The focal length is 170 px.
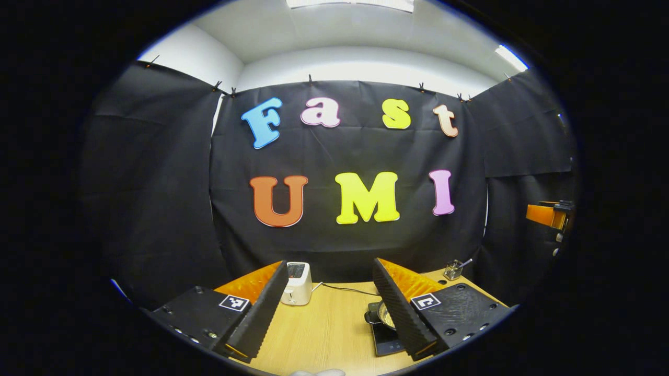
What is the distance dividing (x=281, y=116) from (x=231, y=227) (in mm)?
766

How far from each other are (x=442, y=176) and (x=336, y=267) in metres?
0.83

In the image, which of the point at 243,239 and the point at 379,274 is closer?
the point at 379,274

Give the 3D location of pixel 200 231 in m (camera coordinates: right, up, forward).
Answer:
(-0.682, -0.235, 0.637)

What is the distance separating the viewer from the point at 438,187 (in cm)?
82.3

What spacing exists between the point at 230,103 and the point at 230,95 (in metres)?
0.09

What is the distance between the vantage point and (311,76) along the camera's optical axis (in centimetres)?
87.5

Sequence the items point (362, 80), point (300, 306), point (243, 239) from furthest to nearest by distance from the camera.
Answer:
1. point (362, 80)
2. point (243, 239)
3. point (300, 306)

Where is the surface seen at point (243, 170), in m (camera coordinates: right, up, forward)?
(-0.487, 0.125, 0.805)

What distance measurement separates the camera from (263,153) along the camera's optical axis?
2.678 feet

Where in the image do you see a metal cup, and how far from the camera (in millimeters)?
(453, 270), 566 millimeters

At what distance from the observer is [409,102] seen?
87.1 cm

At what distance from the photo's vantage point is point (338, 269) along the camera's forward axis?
0.80 m

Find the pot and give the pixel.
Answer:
[383, 315]

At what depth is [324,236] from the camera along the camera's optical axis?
81.0 cm

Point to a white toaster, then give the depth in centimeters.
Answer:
(296, 283), 50.6 centimeters

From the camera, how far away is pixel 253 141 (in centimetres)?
81.8

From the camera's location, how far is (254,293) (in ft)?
0.25

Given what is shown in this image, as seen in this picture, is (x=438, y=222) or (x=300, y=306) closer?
(x=300, y=306)

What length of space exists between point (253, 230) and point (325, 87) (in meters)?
1.03

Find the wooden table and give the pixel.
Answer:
(324, 329)
